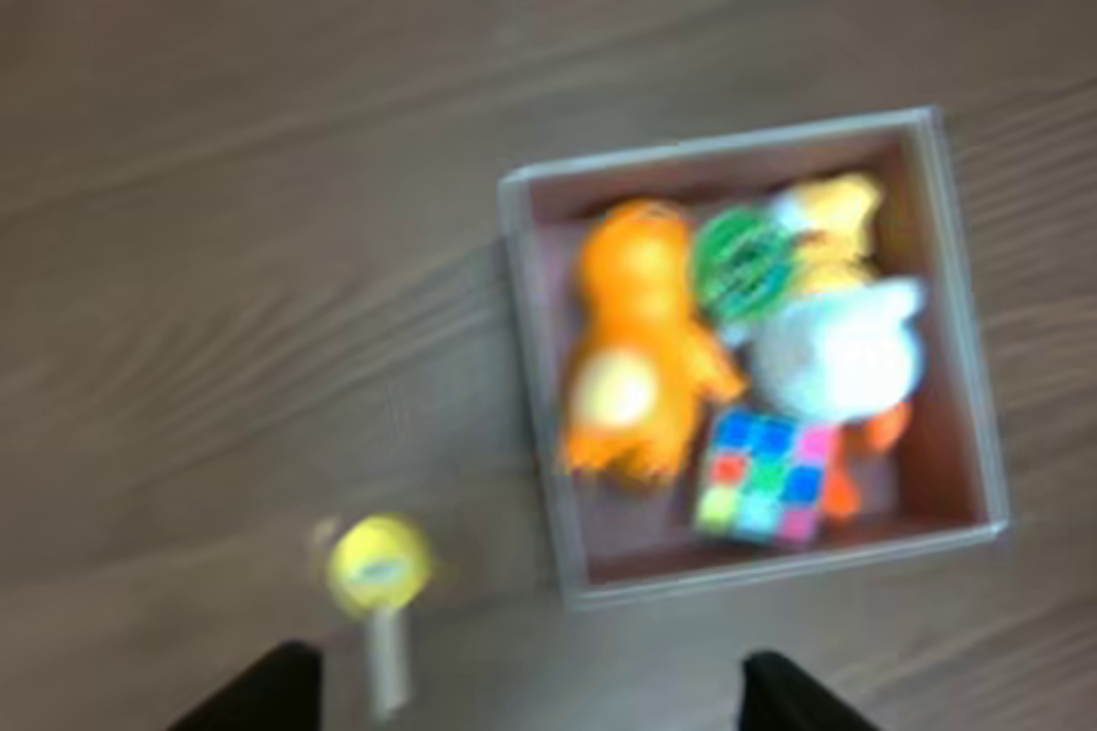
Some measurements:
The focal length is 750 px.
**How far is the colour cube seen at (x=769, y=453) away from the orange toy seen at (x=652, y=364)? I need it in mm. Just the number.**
71

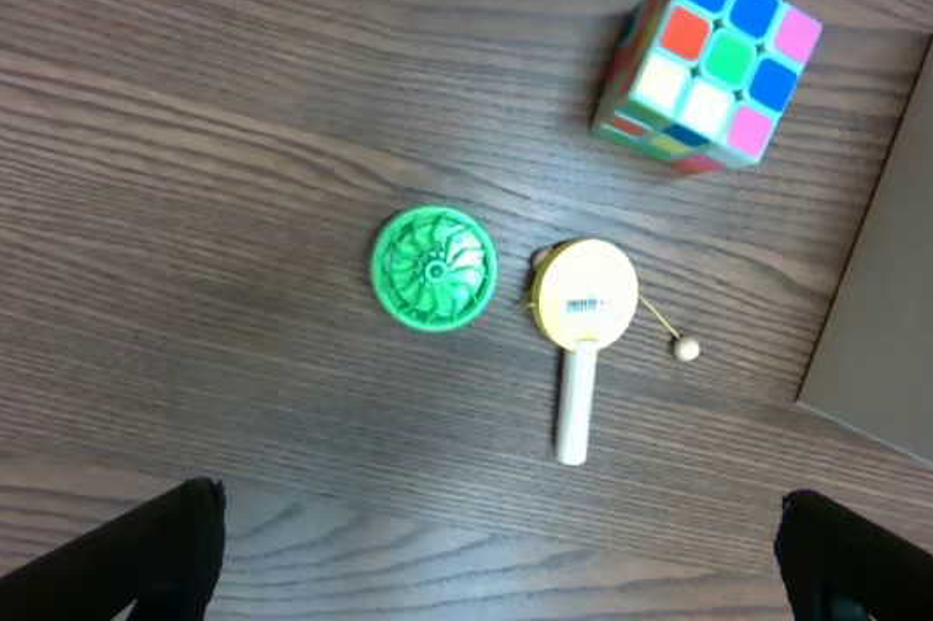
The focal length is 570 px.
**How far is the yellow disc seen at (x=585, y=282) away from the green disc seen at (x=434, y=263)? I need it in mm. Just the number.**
66

